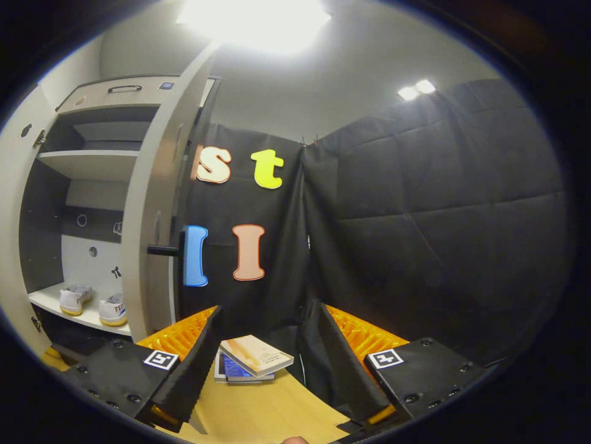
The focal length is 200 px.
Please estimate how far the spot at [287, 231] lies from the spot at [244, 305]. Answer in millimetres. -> 496
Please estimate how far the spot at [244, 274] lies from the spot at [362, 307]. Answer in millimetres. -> 571
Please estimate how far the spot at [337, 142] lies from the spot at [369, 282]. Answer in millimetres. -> 751
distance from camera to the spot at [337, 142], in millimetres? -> 915
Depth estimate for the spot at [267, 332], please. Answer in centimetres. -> 90.9
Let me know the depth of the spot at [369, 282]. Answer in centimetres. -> 65.0
